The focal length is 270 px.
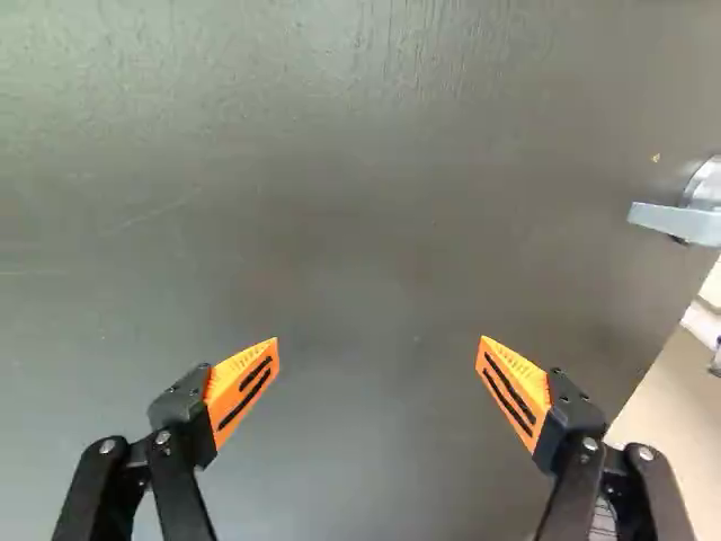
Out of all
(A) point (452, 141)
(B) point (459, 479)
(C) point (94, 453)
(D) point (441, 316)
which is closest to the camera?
(C) point (94, 453)

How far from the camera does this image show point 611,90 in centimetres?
17.2

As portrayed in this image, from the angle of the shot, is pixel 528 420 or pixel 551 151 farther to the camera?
pixel 551 151

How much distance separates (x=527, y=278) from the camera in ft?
0.752

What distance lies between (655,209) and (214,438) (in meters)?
0.326

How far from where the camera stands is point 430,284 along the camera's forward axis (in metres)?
0.210

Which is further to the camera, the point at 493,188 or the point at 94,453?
the point at 493,188

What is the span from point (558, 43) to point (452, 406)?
30.5cm

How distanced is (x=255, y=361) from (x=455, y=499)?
408 mm

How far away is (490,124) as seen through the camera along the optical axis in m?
0.167

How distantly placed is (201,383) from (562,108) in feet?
0.845

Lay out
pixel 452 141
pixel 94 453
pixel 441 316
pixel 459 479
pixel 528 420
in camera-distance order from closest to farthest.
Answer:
pixel 94 453 < pixel 528 420 < pixel 452 141 < pixel 441 316 < pixel 459 479

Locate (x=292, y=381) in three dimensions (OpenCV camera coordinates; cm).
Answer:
(-6.5, 8.3, 22.4)

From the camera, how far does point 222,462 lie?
257mm

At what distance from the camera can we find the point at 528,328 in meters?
0.257

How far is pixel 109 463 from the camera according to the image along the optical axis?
9.2 centimetres

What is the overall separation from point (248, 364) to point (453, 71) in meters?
0.202

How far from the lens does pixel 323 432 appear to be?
26.1 centimetres

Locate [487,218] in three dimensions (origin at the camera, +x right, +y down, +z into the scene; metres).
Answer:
(0.085, -0.046, 0.195)

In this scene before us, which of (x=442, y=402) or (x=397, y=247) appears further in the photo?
(x=442, y=402)

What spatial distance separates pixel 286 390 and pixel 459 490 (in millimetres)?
321

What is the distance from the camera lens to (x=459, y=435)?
315mm

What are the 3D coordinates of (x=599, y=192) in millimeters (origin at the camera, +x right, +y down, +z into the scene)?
(178, -70, 206)
